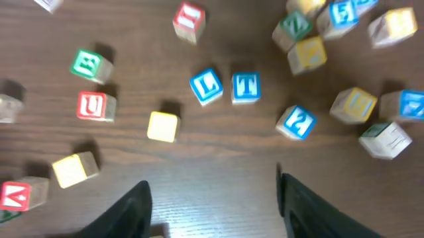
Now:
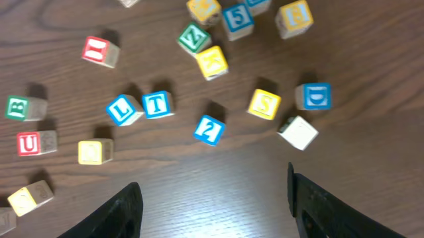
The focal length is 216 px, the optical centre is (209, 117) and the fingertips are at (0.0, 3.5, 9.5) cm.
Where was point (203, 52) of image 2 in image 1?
[304, 41]
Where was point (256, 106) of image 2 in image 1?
[352, 104]
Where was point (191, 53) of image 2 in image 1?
[282, 43]
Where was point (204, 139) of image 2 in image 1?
[292, 131]
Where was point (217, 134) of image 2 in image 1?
[307, 127]
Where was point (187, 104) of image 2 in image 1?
[268, 94]
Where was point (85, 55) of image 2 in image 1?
[177, 21]
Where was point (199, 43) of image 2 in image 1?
[301, 32]
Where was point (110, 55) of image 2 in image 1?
[199, 28]
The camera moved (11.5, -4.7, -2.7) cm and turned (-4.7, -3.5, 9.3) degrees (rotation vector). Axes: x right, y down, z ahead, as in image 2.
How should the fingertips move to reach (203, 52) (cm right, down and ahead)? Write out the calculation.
Match in image 1: (304, 41)
Lens distortion: small
Without the rotation = (304, 41) rotated by (4.7, 3.5, -9.3) degrees = (308, 1)
Disparity in x = 308 - 203 = 105 px
Pixels from centre = 308 - 209 = 99 px
Depth = (focal length · move right - pixels from centre · move ahead) / disparity = (216 · 11.5 - 99 · (-2.7)) / 105 = (2484 - (-267.3)) / 105 = 2751.3 / 105 = 26.2 cm
Right of the camera = (x - centre x) · depth / focal length = (203 - 209) · 26.2 / 216 = -0.7 cm
Down from the camera = (y - centre y) · depth / focal length = (52 - 117) · 26.2 / 216 = -7.9 cm
Offset = (right, down, depth) - fingertips = (-0.7, -7.9, 26.2) - (0.0, 3.5, 9.5) = (-0.7, -11.4, 16.7) cm
Between the fingers? no
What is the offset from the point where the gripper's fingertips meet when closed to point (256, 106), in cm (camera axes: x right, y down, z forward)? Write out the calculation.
Match in image 1: (352, 104)
Lens distortion: small
Without the rotation = (352, 104) rotated by (4.7, 3.5, -9.3) degrees = (368, 60)
Disparity in x = 368 - 256 = 112 px
Pixels from centre = 368 - 209 = 159 px
Depth = (focal length · move right - pixels from centre · move ahead) / disparity = (216 · 11.5 - 159 · (-2.7)) / 112 = (2484 - (-429.3)) / 112 = 2913.3 / 112 = 26.0 cm
Right of the camera = (x - centre x) · depth / focal length = (256 - 209) · 26.0 / 216 = 5.7 cm
Down from the camera = (y - centre y) · depth / focal length = (106 - 117) · 26.0 / 216 = -1.3 cm
Offset = (right, down, depth) - fingertips = (5.7, -1.3, 26.0) - (0.0, 3.5, 9.5) = (5.7, -4.8, 16.5) cm
Between the fingers? no
